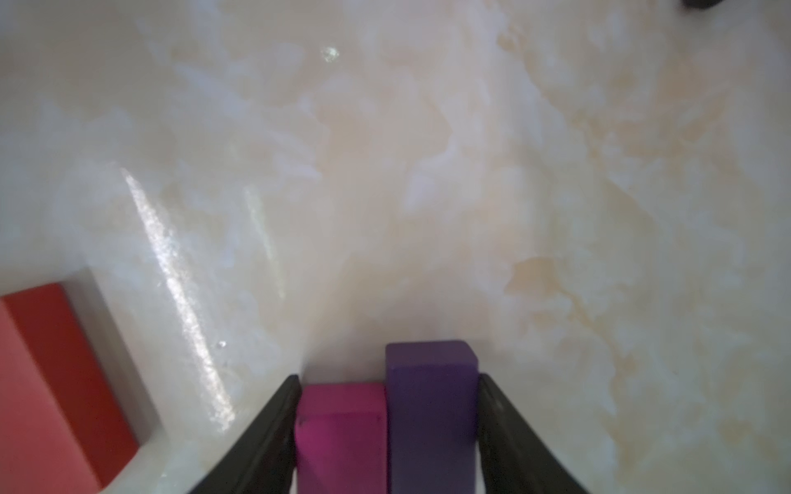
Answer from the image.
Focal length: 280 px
Does the magenta block near (340, 427) lie closer than 4 centimetres to the tips of the claw? Yes.
does the gripper need to shift right to line up with the purple block near (430, 406) Yes.
